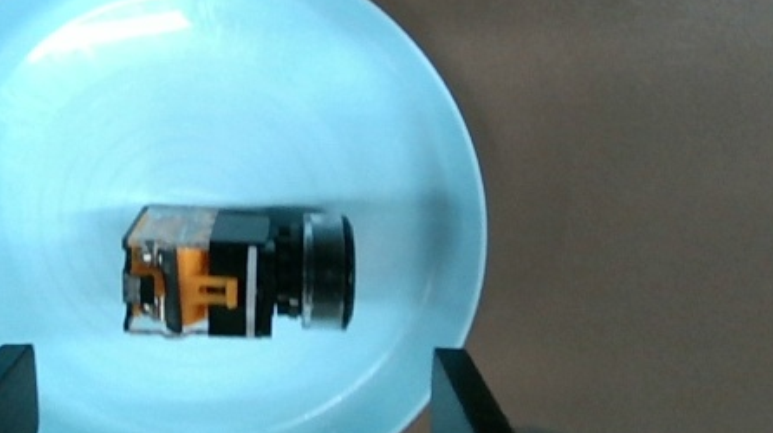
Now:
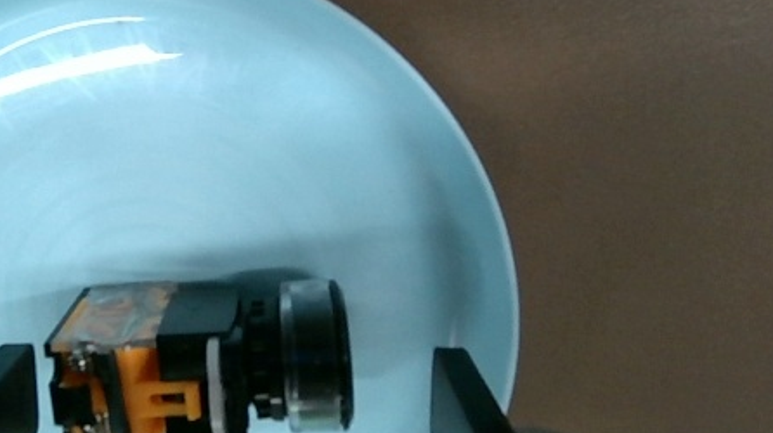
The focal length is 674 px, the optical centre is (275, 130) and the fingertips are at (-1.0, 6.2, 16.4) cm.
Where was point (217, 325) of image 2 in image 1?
[256, 237]
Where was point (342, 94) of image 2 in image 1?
[367, 72]
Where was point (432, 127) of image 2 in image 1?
[436, 108]
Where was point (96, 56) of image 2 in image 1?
[173, 21]
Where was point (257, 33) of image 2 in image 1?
[305, 17]
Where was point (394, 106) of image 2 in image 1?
[407, 87]
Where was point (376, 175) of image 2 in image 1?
[387, 140]
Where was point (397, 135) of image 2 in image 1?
[408, 111]
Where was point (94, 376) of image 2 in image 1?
[157, 268]
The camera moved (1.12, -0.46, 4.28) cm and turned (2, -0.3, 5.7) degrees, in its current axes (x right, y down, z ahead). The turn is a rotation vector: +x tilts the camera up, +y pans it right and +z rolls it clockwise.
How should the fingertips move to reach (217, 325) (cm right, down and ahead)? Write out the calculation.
Match in image 1: (256, 237)
Lens distortion: small
Corrected for the turn = (256, 237) rotated by (-2, 0.3, -5.7) degrees = (271, 262)
Parallax in y = 262 - 325 = -63 px
Pixels from centre = 262 - 130 = 132 px
Depth = (focal length * move down - pixels from centre * move ahead) / parallax = (674 * (-0.46) - 132 * 4.28) / (-63) = (-310.04 - 564.96) / (-63) = -875 / (-63) = 13.9 cm
Right of the camera = (x - centre x) * depth / focal length = (217 - 275) * 13.9 / 674 = -1.2 cm
Down from the camera = (y - centre y) * depth / focal length = (325 - 130) * 13.9 / 674 = 4.0 cm
From the fingertips = (right, down, depth) - fingertips = (-1.2, 4.0, 13.9) - (-1.0, 6.2, 16.4) = (-0.2, -2.2, -2.5) cm
Between the fingers? no
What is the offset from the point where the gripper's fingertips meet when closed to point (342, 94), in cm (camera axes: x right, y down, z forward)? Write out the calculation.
Match in image 1: (367, 72)
Lens distortion: small
Corrected for the turn = (367, 72) rotated by (-2, 0.3, -5.7) degrees = (365, 87)
Parallax in x = 365 - 342 = 23 px
Pixels from centre = 365 - 275 = 90 px
Depth = (focal length * move right - pixels from centre * move ahead) / parallax = (674 * 1.12 - 90 * 4.28) / 23 = (754.88 - 385.2) / 23 = 369.68 / 23 = 16.1 cm
Right of the camera = (x - centre x) * depth / focal length = (342 - 275) * 16.1 / 674 = 1.6 cm
Down from the camera = (y - centre y) * depth / focal length = (94 - 130) * 16.1 / 674 = -0.9 cm
From the fingertips = (right, down, depth) - fingertips = (1.6, -0.9, 16.1) - (-1.0, 6.2, 16.4) = (2.6, -7.1, -0.3) cm
Between the fingers? no
